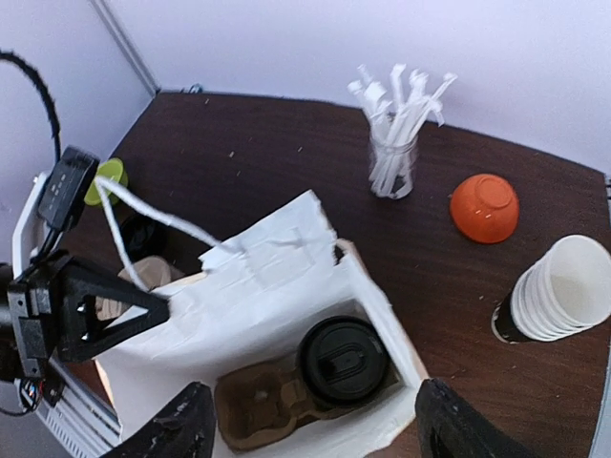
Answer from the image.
Camera distance of point 435,15?
Around 39.9 cm.
Estimate, in the real 3D scene, the distance from point 290,232 to point 245,351.
Just about 14.0 cm.
Estimate how far from the lens point 49,295 is.
The camera is 14.4 cm from point 49,295.
How far back from the lens is point 290,232?
Depth: 22.6 cm.
I need the actual distance from point 130,98 to point 49,295, not the on-screen one.
Just about 82.5 cm.
Depth of point 156,405 from the viewer?
Estimated at 20.9 cm.
